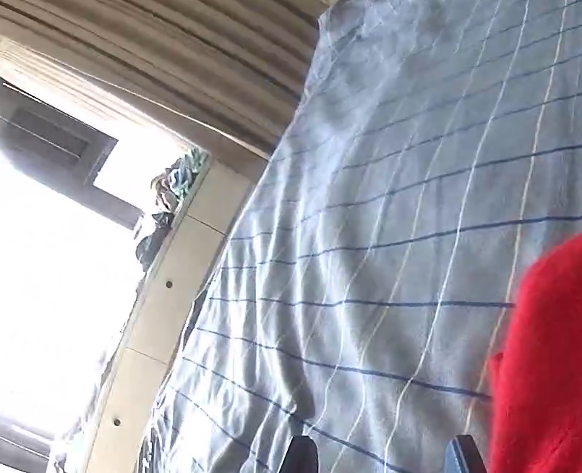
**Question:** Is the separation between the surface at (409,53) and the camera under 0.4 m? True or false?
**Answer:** False.

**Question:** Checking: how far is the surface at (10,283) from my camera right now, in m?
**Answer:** 2.24

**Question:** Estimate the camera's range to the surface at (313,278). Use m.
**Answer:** 0.42

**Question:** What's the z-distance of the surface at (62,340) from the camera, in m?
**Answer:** 2.29

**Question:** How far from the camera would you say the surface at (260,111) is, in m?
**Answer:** 1.94

